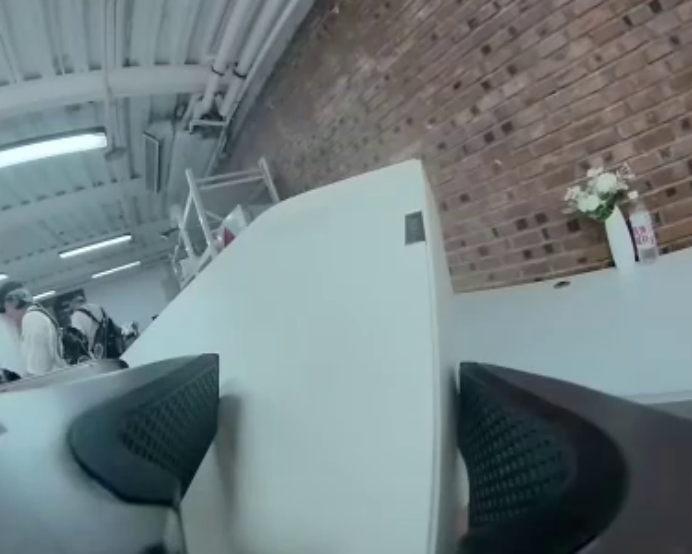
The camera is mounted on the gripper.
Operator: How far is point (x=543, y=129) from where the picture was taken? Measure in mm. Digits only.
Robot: 744
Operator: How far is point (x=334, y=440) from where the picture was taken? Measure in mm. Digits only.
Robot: 72
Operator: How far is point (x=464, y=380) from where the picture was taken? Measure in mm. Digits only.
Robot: 80
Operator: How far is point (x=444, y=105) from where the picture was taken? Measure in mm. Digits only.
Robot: 959
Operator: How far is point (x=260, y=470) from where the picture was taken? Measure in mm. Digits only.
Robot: 72
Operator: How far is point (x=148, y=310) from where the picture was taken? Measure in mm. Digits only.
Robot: 5148
